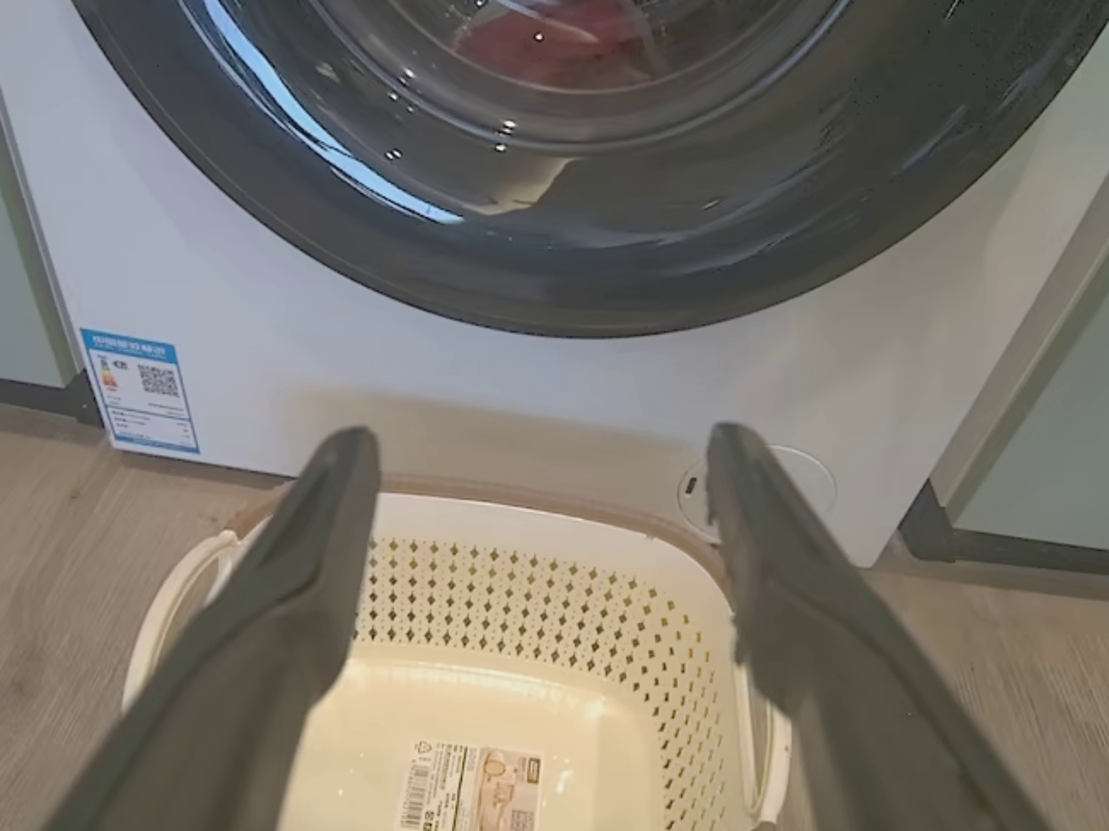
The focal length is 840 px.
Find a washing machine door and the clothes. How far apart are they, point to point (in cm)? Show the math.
Washing machine door: at (592, 267), depth ≈ 46.3 cm
Clothes: at (560, 34), depth ≈ 43.6 cm
Offset across the image ≈ 11.9 cm
Depth offset = 46.3 - 43.6 = 2.7 cm
Distance = √(offset across the image² + depth offset²) = √(11.9² + 2.7²) = 12.2 cm
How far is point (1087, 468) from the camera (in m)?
0.58
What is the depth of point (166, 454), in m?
0.67
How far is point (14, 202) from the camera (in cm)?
52.7
